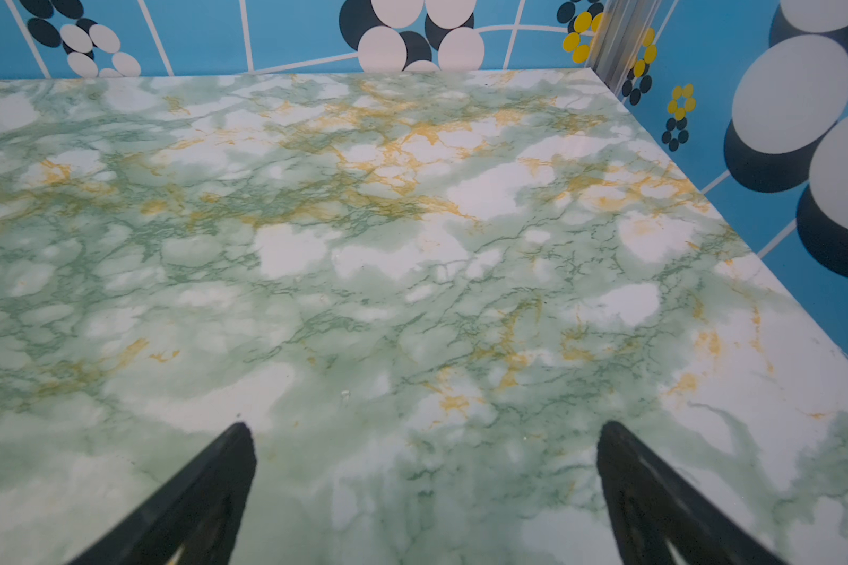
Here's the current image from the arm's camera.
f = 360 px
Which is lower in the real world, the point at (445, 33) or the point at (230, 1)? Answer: The point at (445, 33).
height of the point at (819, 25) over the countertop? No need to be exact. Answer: About 4in.
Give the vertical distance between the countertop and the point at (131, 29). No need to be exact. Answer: About 1in.
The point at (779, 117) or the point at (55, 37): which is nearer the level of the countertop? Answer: The point at (55, 37).
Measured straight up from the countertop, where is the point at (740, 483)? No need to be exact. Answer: About 0in.
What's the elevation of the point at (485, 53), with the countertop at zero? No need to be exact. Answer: About 0in.
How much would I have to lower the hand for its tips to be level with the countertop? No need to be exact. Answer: About 3in.
